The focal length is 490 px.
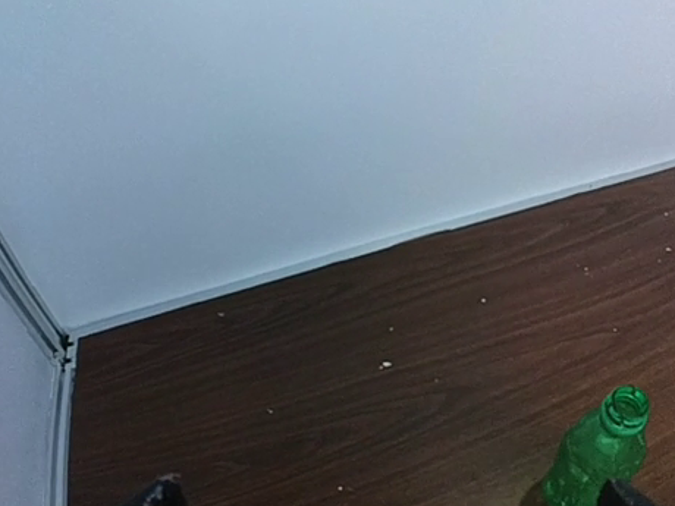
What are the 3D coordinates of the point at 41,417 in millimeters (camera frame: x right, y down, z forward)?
(-362, 194, 505)

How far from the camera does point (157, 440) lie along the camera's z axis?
0.46 meters

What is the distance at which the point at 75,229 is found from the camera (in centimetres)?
53.7

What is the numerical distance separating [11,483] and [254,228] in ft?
1.34

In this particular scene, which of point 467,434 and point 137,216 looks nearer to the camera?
point 467,434

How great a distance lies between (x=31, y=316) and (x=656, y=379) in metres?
0.74

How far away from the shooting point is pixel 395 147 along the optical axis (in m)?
0.59

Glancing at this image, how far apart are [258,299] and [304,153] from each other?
0.18 metres

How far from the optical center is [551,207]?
0.66 meters

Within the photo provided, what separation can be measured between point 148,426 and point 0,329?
0.725ft

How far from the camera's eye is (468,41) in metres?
0.53

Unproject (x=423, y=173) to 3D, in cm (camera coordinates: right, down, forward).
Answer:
(10.9, -10.2, 62.1)

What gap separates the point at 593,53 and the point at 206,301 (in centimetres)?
61.2

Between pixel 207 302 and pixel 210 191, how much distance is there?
0.14 m

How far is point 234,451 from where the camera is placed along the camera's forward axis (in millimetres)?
443

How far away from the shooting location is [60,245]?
542 millimetres

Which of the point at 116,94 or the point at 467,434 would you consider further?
the point at 116,94

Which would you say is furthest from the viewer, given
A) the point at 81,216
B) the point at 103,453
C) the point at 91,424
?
the point at 81,216

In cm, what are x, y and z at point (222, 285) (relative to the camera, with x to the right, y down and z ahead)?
(-15.0, 4.1, 63.0)

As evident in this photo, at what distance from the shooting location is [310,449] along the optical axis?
0.43 metres

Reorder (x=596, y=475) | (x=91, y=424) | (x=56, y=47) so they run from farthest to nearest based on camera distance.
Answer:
(x=91, y=424) > (x=56, y=47) > (x=596, y=475)

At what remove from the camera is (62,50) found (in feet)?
1.38
